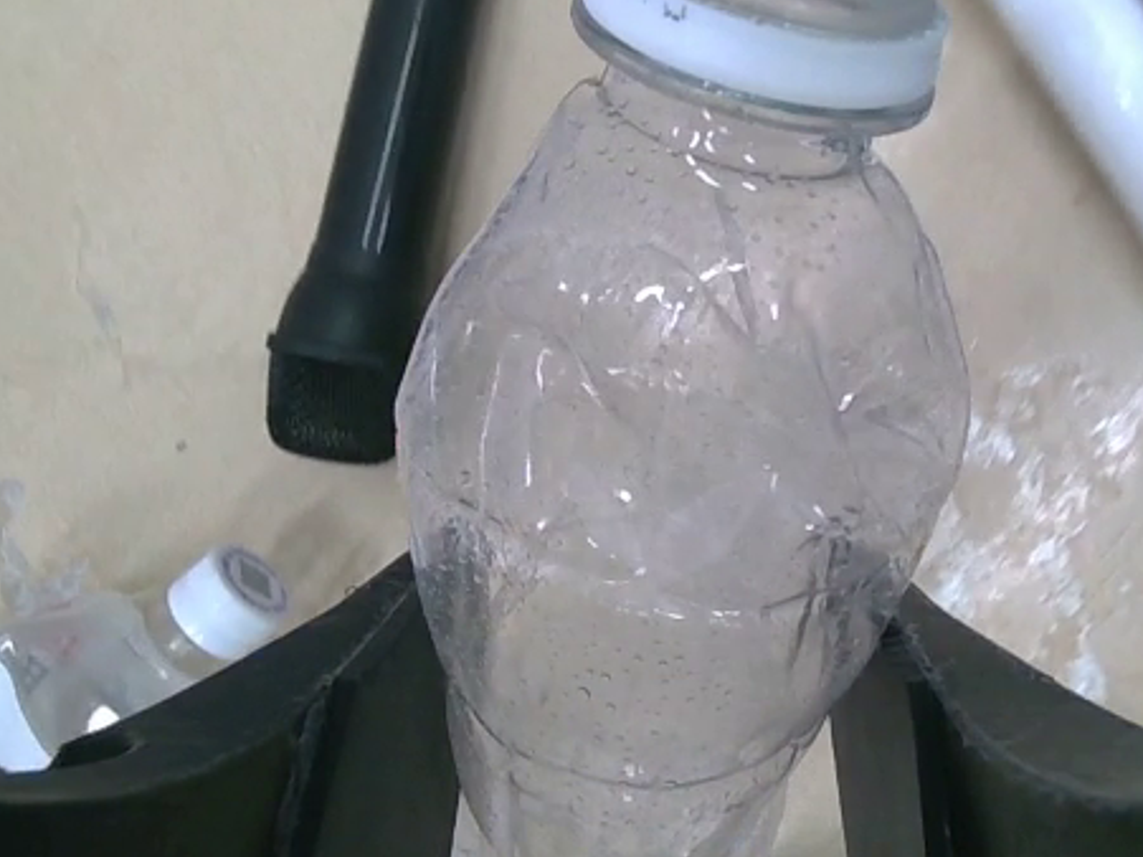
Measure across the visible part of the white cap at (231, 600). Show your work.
True span ≈ 3.0 cm
Edges: (184, 632), (275, 572)
Span in the image = sqrt((275 - 184)^2 + (632 - 572)^2) = 109 px
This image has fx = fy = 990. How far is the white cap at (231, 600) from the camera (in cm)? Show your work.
Depth = focal length * true span / span in the image = 990 * 3.0 / 109 = 27.2 cm
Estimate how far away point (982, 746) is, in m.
0.070
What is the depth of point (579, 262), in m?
0.082
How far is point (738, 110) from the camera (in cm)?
7.7
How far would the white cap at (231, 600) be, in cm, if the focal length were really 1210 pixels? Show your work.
Depth = focal length * true span / span in the image = 1210 * 3.0 / 109 = 33.3 cm
